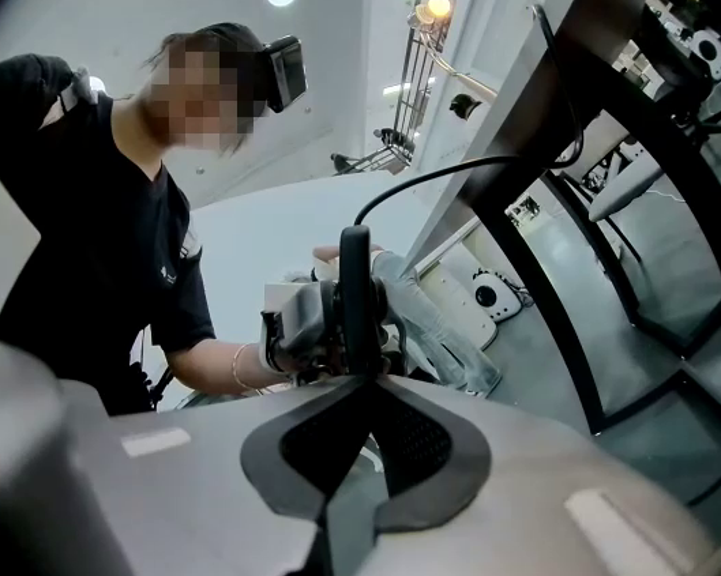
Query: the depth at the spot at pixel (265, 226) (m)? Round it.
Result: 2.13 metres
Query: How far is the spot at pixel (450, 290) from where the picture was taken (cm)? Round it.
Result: 139 centimetres
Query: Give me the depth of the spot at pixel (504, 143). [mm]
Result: 145 millimetres
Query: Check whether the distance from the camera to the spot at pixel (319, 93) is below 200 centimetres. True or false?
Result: False
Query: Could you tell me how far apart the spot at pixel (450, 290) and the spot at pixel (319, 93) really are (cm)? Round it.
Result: 588 centimetres
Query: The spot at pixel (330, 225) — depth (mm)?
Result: 2161 millimetres
